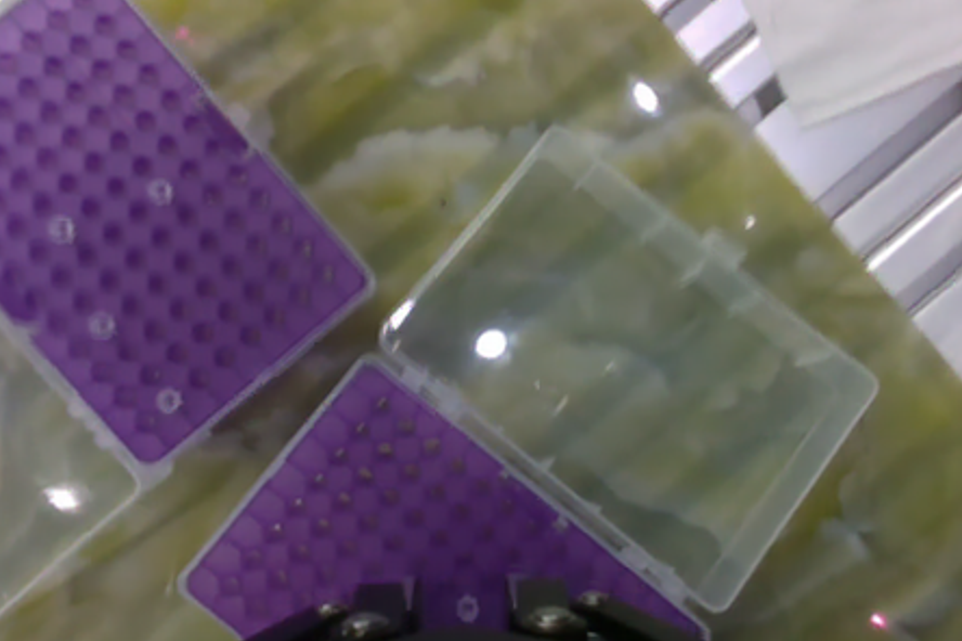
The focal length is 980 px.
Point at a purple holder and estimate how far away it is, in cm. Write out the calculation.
Position in the image: (146, 245)
Opposite edges: (2, 312), (226, 117)
Span in the image = sqrt((226 - 2)^2 + (312 - 117)^2) = 297 px
True span ≈ 7.9 cm
Depth = focal length * true span / span in the image = 980 * 7.9 / 297 = 26.1 cm
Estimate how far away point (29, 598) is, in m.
0.307
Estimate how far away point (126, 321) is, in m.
0.264
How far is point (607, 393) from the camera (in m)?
0.314
